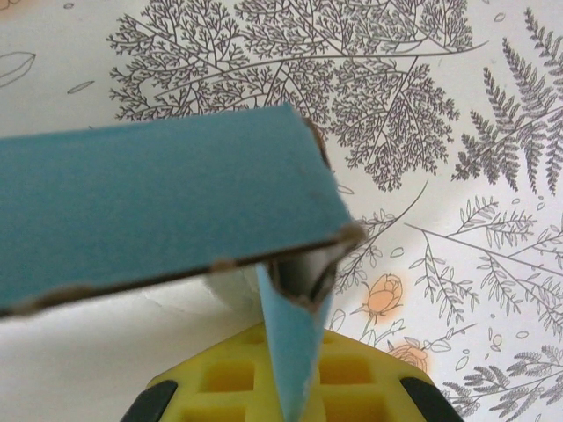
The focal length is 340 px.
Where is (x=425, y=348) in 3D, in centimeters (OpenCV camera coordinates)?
(6.8, 6.6, 16.4)

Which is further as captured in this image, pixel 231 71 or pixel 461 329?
pixel 461 329

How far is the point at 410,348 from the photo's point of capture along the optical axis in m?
0.161

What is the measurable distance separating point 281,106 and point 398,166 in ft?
0.193

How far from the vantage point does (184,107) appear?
125 mm

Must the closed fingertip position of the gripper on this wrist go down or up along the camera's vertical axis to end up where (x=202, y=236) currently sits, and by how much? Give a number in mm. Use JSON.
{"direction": "up", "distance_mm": 32}

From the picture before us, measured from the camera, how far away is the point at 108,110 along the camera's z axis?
11.8 centimetres

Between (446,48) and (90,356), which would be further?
(446,48)

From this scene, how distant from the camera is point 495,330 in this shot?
0.175m

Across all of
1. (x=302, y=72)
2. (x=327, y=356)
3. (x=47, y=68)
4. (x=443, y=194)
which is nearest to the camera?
(x=327, y=356)

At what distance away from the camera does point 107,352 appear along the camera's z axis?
0.399 feet

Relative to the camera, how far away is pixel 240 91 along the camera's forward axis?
130 millimetres

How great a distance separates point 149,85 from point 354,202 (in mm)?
92

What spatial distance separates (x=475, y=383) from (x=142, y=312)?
166 millimetres

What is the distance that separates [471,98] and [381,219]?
73 mm

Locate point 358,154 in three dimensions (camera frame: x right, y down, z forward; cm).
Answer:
(3.2, -2.4, 14.6)

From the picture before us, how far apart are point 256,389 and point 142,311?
0.078 m

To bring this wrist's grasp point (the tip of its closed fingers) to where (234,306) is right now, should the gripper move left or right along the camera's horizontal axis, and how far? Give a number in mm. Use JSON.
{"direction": "left", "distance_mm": 19}

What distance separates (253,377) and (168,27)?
0.118 metres

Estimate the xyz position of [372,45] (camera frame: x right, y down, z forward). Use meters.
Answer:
(0.037, -0.070, 0.144)

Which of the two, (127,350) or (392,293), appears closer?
(127,350)

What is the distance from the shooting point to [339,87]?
0.141m

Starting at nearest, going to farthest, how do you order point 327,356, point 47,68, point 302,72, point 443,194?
point 327,356
point 47,68
point 302,72
point 443,194

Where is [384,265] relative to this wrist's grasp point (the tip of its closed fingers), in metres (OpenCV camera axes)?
(0.044, -0.011, 0.061)

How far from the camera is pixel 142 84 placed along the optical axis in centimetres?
12.1

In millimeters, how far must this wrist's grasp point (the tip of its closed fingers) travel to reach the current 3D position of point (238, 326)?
41

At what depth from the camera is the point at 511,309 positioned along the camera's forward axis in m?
0.177
